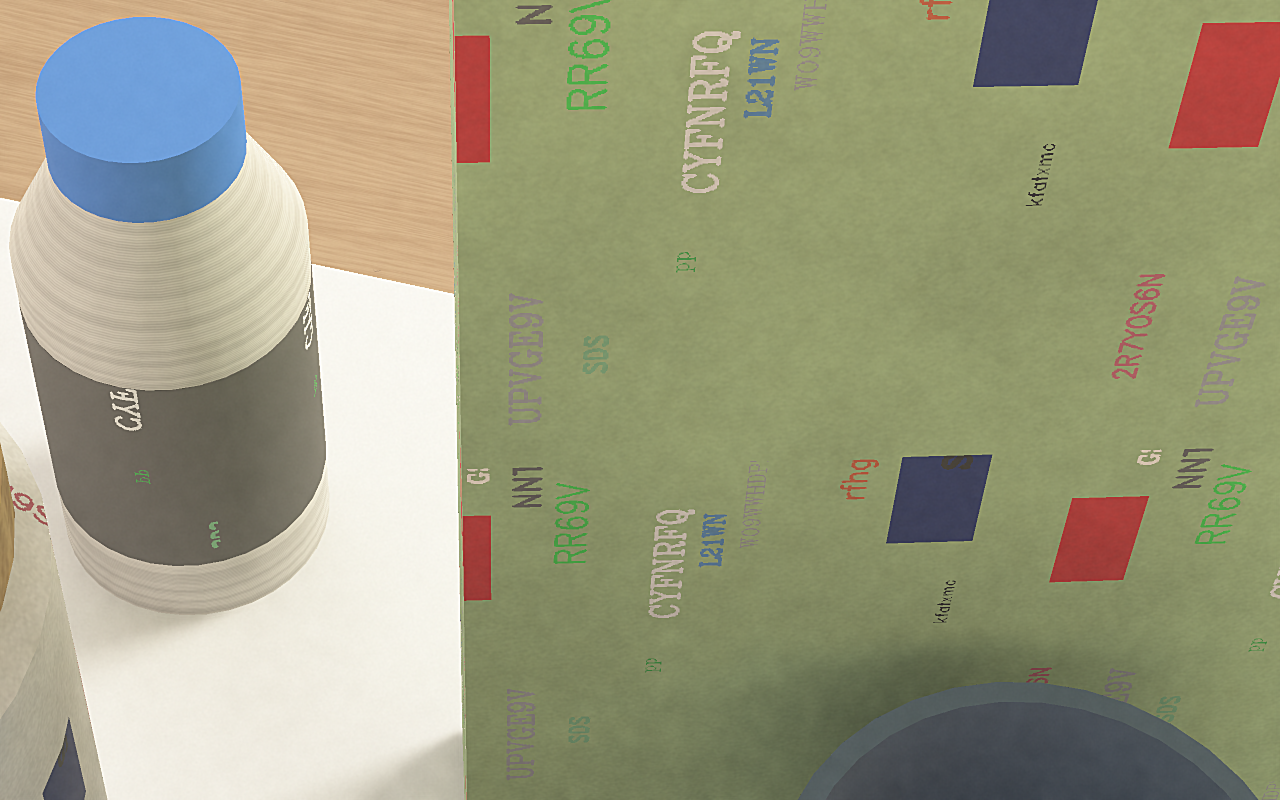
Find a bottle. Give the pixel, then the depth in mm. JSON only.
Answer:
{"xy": [170, 323], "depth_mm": 424}

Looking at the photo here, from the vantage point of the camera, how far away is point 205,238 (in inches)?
16.55

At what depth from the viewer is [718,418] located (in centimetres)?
32.6

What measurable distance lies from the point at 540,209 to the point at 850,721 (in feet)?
0.375

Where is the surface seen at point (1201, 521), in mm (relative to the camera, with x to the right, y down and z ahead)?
(70, 15, 349)

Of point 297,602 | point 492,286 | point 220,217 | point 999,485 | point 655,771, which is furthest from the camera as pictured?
point 297,602

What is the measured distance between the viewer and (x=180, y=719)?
0.470 meters

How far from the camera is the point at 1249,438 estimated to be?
33.6 centimetres

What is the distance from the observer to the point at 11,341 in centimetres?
51.8

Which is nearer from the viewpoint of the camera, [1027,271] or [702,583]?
[1027,271]

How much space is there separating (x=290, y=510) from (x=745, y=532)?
0.148 metres

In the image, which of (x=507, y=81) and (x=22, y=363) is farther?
(x=22, y=363)

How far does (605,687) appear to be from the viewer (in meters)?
0.371

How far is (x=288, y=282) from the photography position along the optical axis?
43.4 cm

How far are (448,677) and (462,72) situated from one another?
0.703 ft

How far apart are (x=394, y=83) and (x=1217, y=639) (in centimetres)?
134.4

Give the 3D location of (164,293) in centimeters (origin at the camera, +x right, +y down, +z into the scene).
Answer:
(-7.1, -1.6, 42.1)

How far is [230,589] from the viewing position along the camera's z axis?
1.571 feet
